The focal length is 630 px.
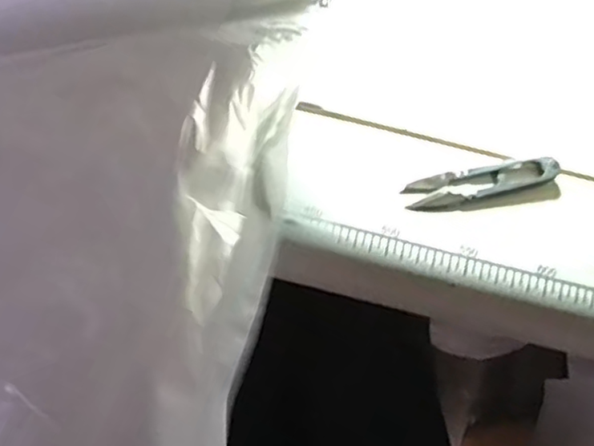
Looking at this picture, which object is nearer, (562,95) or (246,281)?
(246,281)

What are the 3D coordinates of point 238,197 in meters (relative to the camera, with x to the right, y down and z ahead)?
(-0.034, -0.014, 0.357)

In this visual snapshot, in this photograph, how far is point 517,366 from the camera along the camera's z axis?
44.26 inches

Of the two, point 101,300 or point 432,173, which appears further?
point 432,173

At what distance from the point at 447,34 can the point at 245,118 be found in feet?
0.937

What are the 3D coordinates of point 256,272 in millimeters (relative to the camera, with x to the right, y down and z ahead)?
(-26, 31, 399)

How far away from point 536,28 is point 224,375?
0.387 metres

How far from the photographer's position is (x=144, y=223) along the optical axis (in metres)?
0.286

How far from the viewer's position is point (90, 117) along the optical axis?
1.020ft

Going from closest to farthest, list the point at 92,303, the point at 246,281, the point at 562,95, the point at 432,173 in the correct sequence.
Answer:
the point at 92,303
the point at 246,281
the point at 432,173
the point at 562,95

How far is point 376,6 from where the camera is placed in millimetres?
566

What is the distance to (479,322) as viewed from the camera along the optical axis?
2.052ft

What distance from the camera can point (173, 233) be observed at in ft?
0.943

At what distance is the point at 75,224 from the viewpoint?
0.273 meters

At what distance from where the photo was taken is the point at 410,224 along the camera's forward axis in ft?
1.387

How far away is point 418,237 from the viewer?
1.382 ft

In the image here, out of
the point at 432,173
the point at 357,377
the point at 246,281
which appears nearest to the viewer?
the point at 246,281

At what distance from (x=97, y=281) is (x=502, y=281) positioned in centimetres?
26.5

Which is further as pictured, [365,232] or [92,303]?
[365,232]

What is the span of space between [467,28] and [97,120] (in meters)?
0.367

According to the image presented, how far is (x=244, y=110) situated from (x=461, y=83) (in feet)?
0.920

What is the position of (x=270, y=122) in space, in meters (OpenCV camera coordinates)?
(-0.017, -0.061, 0.389)

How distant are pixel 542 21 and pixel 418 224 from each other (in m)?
0.241
